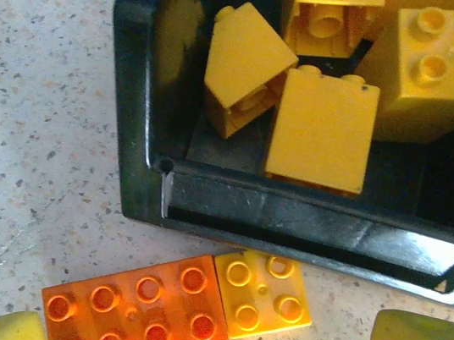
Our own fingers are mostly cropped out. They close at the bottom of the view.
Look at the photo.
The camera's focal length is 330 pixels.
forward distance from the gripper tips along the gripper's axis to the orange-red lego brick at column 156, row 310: 0.8 inches.
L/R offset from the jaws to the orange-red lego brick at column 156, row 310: 0.7 inches to the left.
